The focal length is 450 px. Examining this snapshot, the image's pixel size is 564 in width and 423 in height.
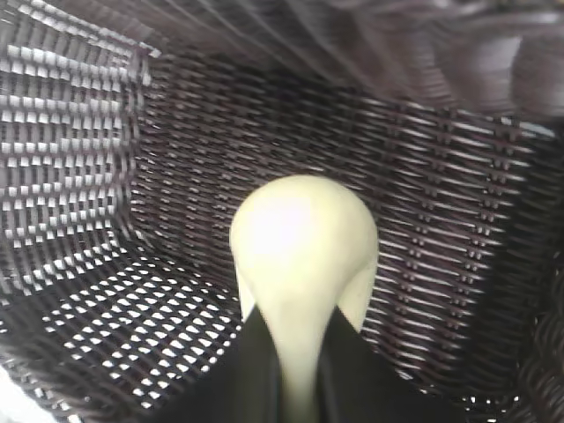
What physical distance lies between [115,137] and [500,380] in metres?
0.222

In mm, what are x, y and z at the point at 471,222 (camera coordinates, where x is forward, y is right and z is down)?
(186, 76, 9)

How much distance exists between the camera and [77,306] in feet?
0.757

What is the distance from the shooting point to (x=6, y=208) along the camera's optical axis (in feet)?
0.721

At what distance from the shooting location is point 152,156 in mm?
252

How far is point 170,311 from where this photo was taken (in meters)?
0.237

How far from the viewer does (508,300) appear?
0.600ft

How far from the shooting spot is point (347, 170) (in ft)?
0.671

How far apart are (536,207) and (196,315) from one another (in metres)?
0.164

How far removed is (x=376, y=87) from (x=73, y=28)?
0.469ft

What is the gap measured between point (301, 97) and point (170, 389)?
5.65 inches

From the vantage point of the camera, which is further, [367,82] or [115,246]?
[115,246]

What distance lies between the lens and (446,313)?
193 millimetres

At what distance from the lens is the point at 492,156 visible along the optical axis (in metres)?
0.180

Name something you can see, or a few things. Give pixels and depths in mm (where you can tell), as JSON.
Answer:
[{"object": "basket wall", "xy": [457, 221], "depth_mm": 188}, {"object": "pastry", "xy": [300, 239]}]

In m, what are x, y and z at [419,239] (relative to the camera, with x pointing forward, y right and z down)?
(0.194, 0.058, 0.016)

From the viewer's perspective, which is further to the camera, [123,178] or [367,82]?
[123,178]
